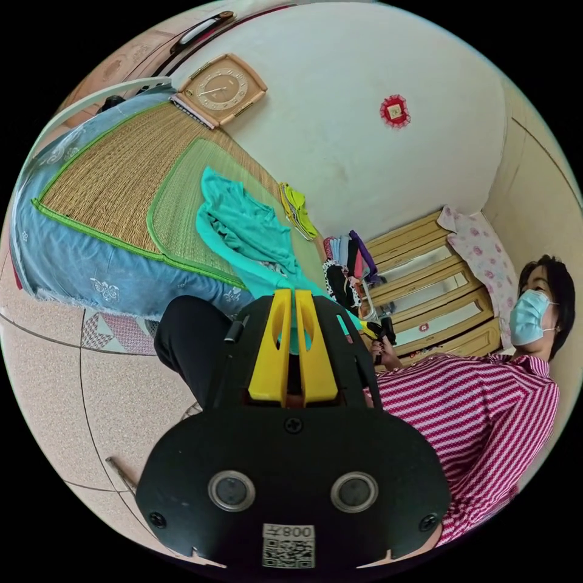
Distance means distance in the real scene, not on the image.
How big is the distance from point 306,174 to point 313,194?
21.1cm

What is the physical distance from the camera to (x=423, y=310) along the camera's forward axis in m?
1.520

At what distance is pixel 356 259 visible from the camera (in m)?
1.630

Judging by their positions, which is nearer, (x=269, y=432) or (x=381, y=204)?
(x=269, y=432)

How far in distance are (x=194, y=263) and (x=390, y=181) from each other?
170.6 cm

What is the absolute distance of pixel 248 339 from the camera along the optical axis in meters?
0.082

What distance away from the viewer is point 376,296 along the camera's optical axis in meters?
1.829

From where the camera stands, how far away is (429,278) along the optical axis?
5.029ft

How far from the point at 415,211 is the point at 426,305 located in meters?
1.118

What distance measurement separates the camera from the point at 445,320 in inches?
52.95

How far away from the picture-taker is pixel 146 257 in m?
0.250

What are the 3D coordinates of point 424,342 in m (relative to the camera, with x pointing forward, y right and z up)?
(1.377, 1.314, -0.461)

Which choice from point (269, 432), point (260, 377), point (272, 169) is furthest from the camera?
point (272, 169)

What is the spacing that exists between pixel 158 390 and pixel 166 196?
763mm

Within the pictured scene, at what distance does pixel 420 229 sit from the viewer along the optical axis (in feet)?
5.389

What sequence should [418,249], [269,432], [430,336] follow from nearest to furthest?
1. [269,432]
2. [430,336]
3. [418,249]

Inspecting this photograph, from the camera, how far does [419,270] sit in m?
1.617

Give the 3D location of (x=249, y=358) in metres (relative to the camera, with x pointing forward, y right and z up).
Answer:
(0.073, -0.020, -0.028)

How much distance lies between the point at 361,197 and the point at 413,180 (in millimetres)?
601

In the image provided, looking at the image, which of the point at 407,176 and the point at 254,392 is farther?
the point at 407,176

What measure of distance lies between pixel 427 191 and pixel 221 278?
2153 mm

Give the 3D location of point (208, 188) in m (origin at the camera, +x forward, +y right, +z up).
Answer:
(0.435, -0.270, 0.342)
